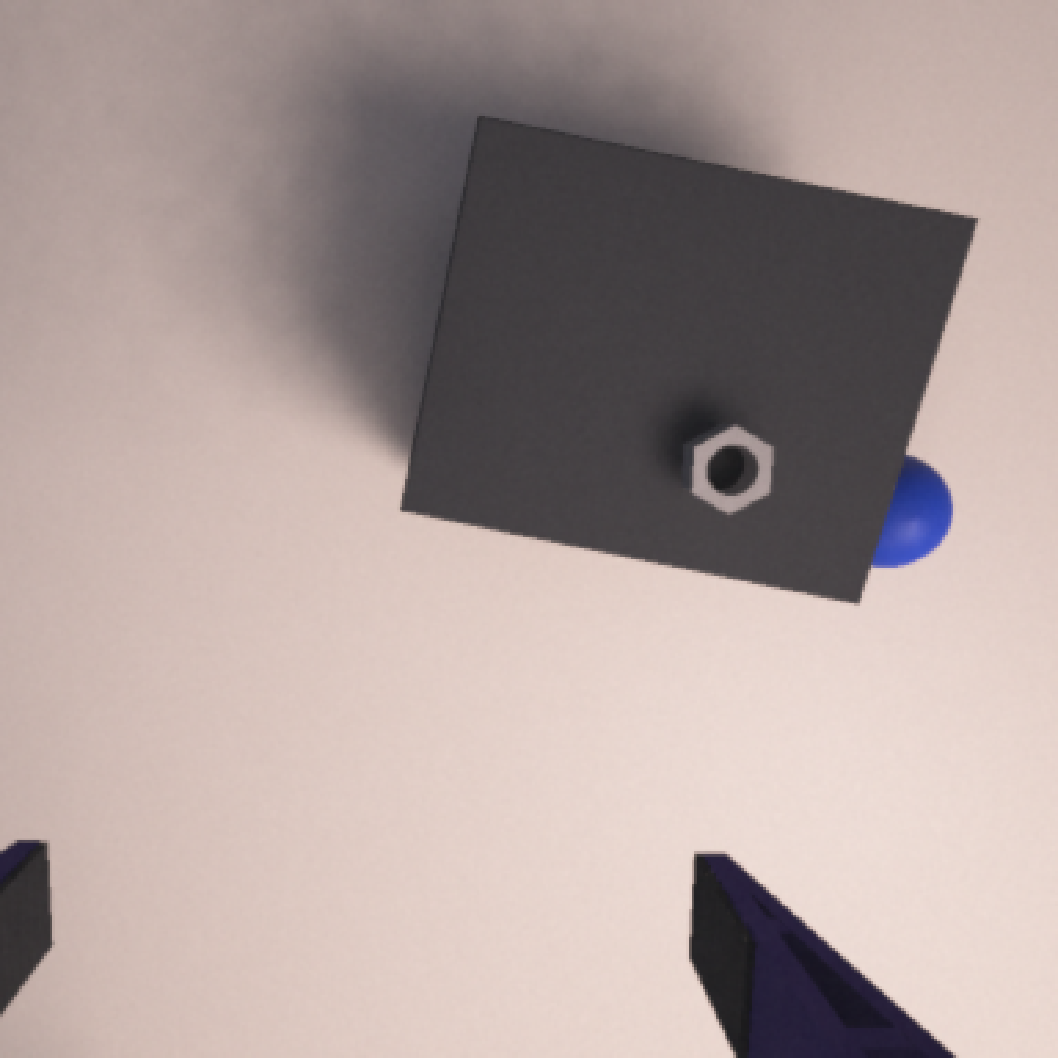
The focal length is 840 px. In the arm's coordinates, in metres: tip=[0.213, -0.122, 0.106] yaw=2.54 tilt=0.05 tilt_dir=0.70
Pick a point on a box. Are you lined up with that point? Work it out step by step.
Box: pixel (676, 345)
Where the gripper would land: (418, 588)
Gap right in the picture ≈ 0.069 m
Gap up in the picture ≈ 0.087 m
Picture right, in the arm's axes = (cos(yaw), sin(yaw)) = (cos(2.54), sin(2.54)) = (-0.824, 0.566)
Picture up, in the arm's axes = (-sin(yaw), cos(yaw)) = (-0.566, -0.824)
Move = gap right · picture right + gap up · picture up = 0.069 · (-0.824, 0.566) + 0.087 · (-0.566, -0.824) = (-0.106, -0.033) m
New position = tip + move = (0.213, -0.122) + (-0.106, -0.033) = (0.107, -0.155) m
Distance to move = √((-0.106)² + (-0.033)²) = 0.111 m
Lined up (within 0.02 m)? 0.111 ≥ 0.02, so no
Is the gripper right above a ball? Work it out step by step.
Ball: pixel (916, 516)
Where the gripper would land: (418, 588)
Gap right in the picture ≈ 0.161 m
Gap up in the picture ≈ 0.036 m
Picture right, in the arm's axes = (cos(yaw), sin(yaw)) = (cos(2.54), sin(2.54)) = (-0.824, 0.566)
Picture up, in the arm's axes = (-sin(yaw), cos(yaw)) = (-0.566, -0.824)
Move = gap right · picture right + gap up · picture up = 0.161 · (-0.824, 0.566) + 0.036 · (-0.566, -0.824) = (-0.153, 0.061) m
New position = tip + move = (0.213, -0.122) + (-0.153, 0.061) = (0.060, -0.061) m
Distance to move = √((-0.153)² + 0.061²) = 0.165 m
Lined up (within 0.02 m)? 0.165 ≥ 0.02, so no
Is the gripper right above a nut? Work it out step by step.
Nut: pixel (748, 480)
Where the gripper would land: (418, 588)
Gap right in the picture ≈ 0.087 m
Gap up in the picture ≈ 0.054 m
Picture right, in the arm's axes = (cos(yaw), sin(yaw)) = (cos(2.54), sin(2.54)) = (-0.824, 0.566)
Picture up, in the arm's axes = (-sin(yaw), cos(yaw)) = (-0.566, -0.824)
Move = gap right · picture right + gap up · picture up = 0.087 · (-0.824, 0.566) + 0.054 · (-0.566, -0.824) = (-0.102, 0.005) m
New position = tip + move = (0.213, -0.122) + (-0.102, 0.005) = (0.111, -0.117) m
Distance to move = √((-0.102)² + 0.005²) = 0.102 m
Lined up (within 0.02 m)? 0.102 ≥ 0.02, so no
